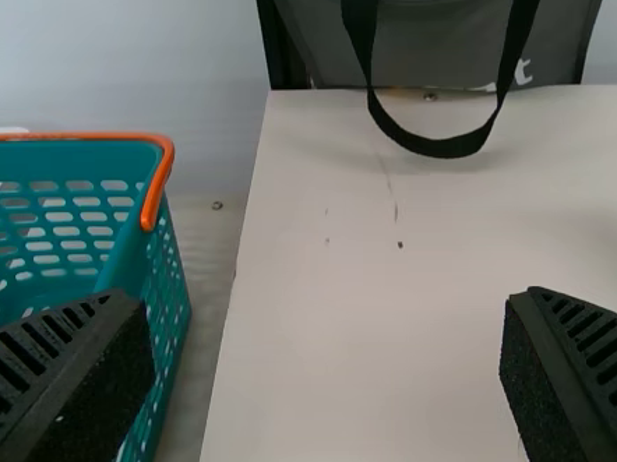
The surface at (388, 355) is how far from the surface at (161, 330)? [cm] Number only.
20.9
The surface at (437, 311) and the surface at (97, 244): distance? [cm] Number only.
35.7
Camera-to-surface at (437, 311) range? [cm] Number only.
37.9
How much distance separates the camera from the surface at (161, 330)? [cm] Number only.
47.0
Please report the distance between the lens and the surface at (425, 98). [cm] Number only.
55.8
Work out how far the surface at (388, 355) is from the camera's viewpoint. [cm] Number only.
36.0
